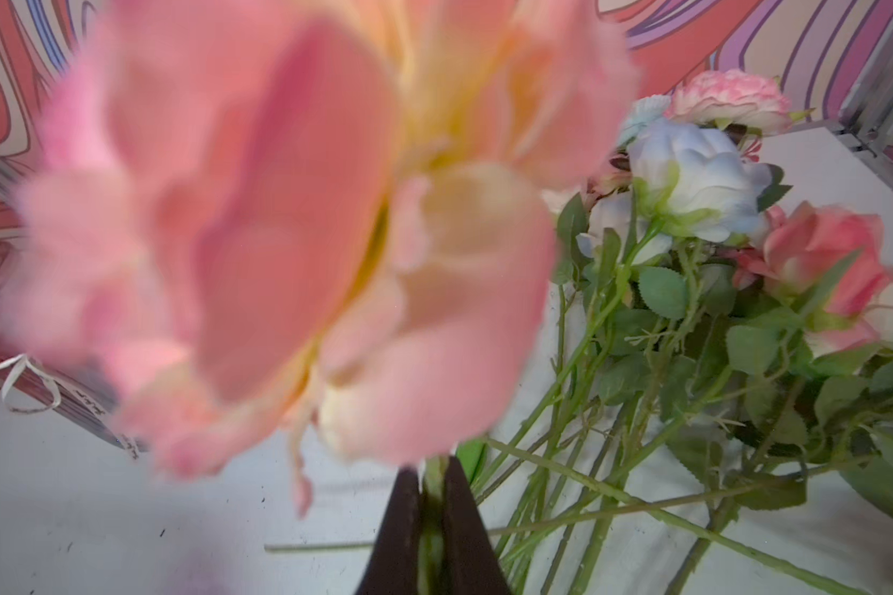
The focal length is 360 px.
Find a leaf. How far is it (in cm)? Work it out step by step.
Position in the image: (661, 284)
Edges: (663, 267), (663, 316)
Apparent size = 316 − 267 = 49 px
Physical size ≈ 3.2 cm
Depth = focal length × physical size ÷ apparent size = 360 × 3.2 ÷ 49 = 23.5 cm
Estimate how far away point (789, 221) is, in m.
0.211
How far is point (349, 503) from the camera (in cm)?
30.5
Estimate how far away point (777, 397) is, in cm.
21.9
